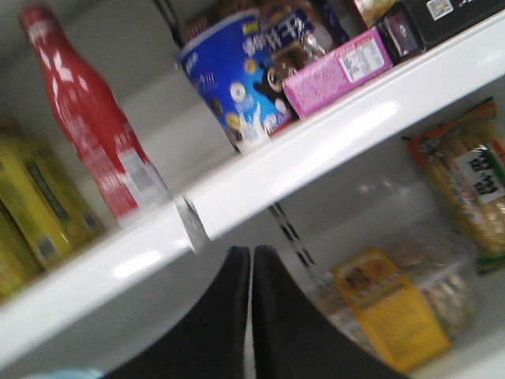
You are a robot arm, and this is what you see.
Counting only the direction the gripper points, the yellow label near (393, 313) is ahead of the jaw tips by 0.232 meters.
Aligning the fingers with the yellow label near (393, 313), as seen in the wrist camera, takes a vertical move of 0.212 meters down.
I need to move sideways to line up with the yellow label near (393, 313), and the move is 0.152 meters to the right.
